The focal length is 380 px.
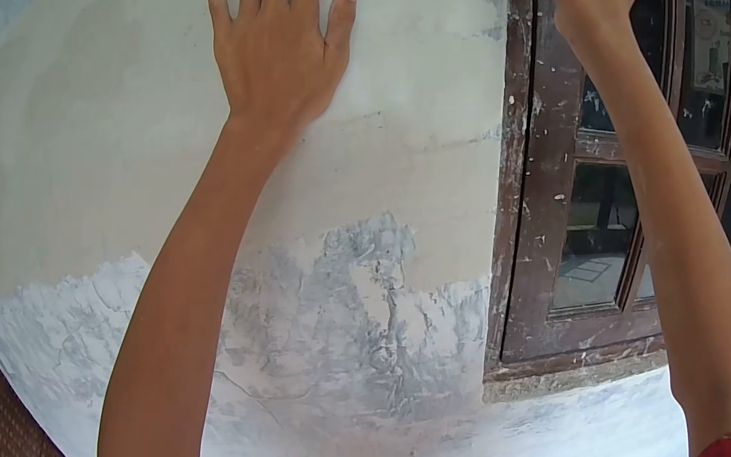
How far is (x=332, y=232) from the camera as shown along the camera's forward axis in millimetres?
326

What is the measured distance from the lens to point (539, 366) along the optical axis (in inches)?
16.96

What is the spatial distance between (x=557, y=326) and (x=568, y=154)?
22.0 centimetres

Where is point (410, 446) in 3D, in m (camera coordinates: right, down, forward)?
(0.051, 0.300, 0.451)

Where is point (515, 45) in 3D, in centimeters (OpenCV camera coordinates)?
(12.2, -16.6, 28.3)

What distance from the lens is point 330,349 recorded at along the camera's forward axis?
14.82 inches

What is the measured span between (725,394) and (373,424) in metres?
0.396

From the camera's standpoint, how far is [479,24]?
25.0cm

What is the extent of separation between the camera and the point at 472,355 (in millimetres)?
382

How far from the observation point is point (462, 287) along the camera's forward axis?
0.347 meters

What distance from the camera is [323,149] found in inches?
11.64

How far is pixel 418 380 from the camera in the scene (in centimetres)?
39.4

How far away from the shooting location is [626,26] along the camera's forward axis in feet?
0.486

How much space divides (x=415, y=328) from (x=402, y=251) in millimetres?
89

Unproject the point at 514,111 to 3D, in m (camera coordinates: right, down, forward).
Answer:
(0.130, -0.109, 0.308)
